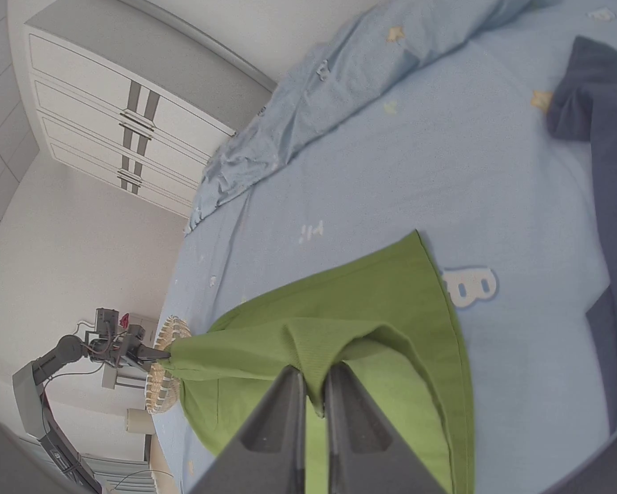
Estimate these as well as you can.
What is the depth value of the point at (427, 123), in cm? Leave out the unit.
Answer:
25.2
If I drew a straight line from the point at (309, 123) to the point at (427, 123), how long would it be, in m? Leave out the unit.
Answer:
0.265
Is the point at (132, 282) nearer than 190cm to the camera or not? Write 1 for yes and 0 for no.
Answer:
0
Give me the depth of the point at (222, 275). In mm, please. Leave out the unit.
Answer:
574
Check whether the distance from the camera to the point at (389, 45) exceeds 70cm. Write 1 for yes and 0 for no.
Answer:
0
